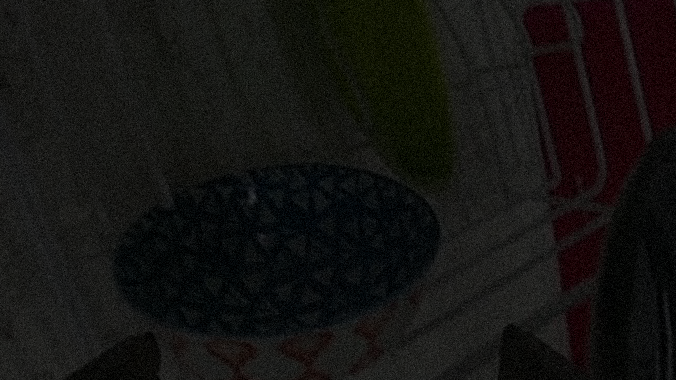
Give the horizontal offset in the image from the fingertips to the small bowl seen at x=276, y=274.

2.3 cm left

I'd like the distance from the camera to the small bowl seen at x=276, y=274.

34.6 cm

